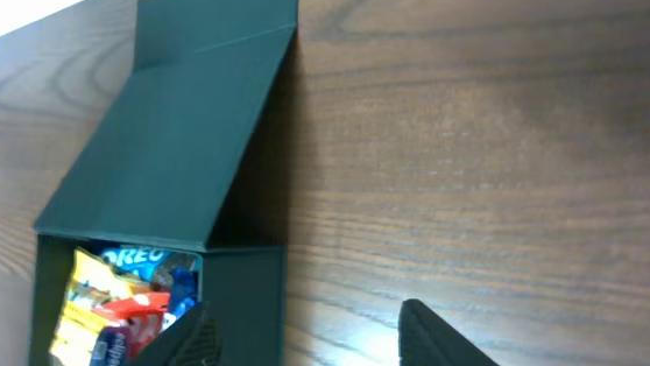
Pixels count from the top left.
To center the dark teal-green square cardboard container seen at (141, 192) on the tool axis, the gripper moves 11.2 cm left and 3.7 cm down.
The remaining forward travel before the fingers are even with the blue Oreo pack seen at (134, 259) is 16.9 cm.
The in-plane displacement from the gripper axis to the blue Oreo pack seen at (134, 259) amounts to 13.0 cm left and 9.6 cm down.
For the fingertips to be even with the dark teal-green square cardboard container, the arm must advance 16.2 cm.
